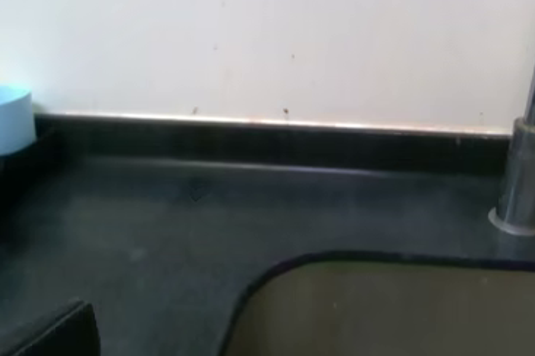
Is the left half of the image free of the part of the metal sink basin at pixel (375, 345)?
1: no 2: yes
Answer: 2
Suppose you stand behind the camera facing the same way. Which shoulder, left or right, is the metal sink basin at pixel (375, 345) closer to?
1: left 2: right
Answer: 2
